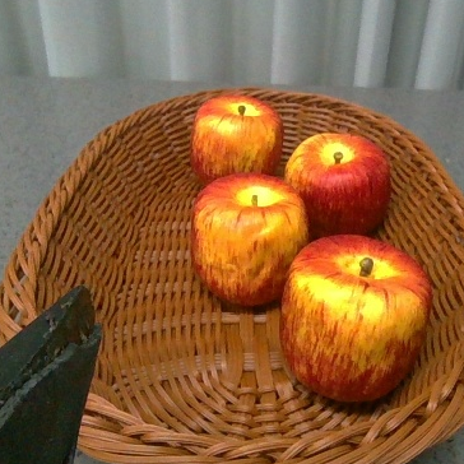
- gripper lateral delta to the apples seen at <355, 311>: Right 3.1 cm
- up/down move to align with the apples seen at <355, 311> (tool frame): Down 7.9 cm
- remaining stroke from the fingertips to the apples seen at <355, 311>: 7.1 cm
